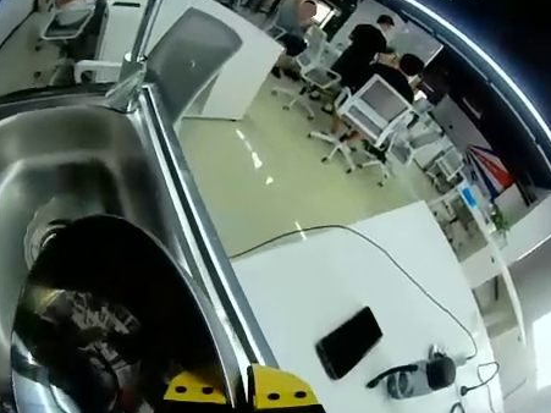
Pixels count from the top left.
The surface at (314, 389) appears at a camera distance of 12.4 inches.
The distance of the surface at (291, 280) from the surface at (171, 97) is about 25.4 inches.
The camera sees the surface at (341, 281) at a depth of 18.7 inches.
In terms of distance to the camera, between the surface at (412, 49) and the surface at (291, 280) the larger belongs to the surface at (412, 49).
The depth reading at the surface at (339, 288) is 18.1 inches.
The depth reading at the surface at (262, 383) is 3.0 inches.
